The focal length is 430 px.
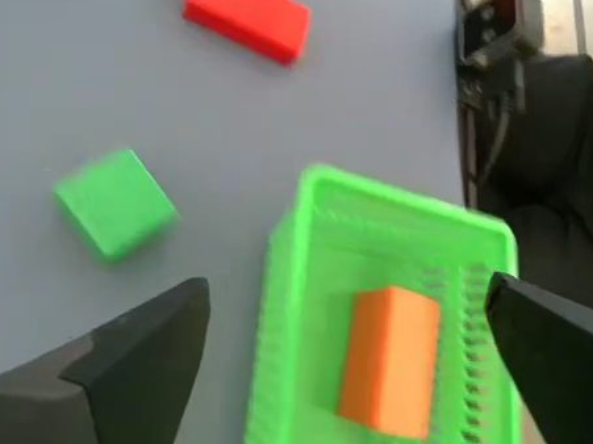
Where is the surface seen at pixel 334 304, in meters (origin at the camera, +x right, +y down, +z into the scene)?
(0.021, 0.044, 0.228)

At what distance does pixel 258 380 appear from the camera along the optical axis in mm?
192

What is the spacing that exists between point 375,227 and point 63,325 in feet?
0.475

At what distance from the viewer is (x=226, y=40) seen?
231 mm

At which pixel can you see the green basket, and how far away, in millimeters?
(383, 271), 245 millimeters

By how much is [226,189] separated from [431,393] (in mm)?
146

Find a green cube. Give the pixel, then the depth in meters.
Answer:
(116, 201), 0.163 meters

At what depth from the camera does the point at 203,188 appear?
0.689 feet

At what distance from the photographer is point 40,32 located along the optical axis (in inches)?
7.46

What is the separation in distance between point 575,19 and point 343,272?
2261mm

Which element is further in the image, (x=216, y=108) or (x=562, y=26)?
(x=562, y=26)

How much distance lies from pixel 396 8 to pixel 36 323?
0.951 feet

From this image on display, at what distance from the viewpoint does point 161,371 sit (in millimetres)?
81

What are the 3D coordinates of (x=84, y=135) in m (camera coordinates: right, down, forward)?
(-0.094, -0.038, 0.190)

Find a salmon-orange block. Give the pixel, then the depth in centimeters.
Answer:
[389,363], 19.9 centimeters

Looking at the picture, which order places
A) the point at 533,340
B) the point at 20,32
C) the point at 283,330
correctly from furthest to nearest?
the point at 20,32
the point at 283,330
the point at 533,340

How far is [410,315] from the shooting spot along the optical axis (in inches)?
8.23

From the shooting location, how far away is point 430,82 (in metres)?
0.301

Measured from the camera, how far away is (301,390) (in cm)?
21.3

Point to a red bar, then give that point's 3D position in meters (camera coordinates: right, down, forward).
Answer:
(247, 19), at (-0.025, -0.106, 0.221)

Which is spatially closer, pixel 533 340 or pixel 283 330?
pixel 533 340
